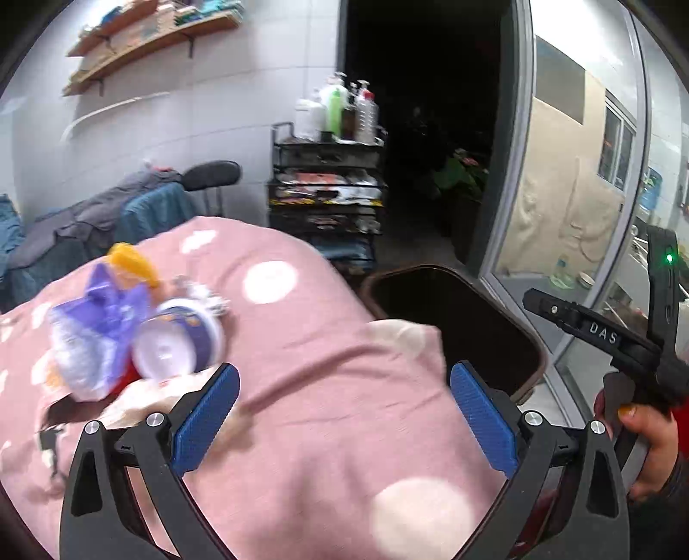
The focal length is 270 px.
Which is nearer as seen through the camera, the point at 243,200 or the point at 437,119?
the point at 243,200

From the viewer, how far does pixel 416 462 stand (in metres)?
0.142

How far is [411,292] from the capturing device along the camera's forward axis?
49.5cm

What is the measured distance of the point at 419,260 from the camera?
193.6 centimetres

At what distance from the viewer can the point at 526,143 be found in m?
1.069

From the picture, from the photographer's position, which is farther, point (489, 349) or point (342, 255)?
point (342, 255)

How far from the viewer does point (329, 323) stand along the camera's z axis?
0.251 meters

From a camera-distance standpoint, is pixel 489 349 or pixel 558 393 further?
pixel 558 393

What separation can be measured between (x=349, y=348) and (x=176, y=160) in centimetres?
145.7

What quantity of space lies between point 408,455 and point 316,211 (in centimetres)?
65.0

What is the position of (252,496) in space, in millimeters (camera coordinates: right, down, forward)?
(-57, 126, 116)

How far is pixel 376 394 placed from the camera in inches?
7.38

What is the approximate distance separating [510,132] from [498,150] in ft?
0.495

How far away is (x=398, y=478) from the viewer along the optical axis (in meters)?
0.132

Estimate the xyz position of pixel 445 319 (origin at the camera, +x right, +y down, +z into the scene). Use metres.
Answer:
(0.198, 0.061, 0.504)

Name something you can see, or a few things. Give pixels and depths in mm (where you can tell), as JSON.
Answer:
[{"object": "black wire rack", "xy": [327, 203]}, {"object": "purple label", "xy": [207, 333], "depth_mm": 232}, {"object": "brown bin", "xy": [431, 269], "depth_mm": 484}, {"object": "purple wrapper", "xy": [95, 328]}, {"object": "chair", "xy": [212, 174], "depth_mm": 1061}, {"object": "pink dotted cloth", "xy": [327, 431], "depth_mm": 160}]

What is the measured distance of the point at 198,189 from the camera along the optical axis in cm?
108.3

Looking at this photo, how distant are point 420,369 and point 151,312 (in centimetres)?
25.4
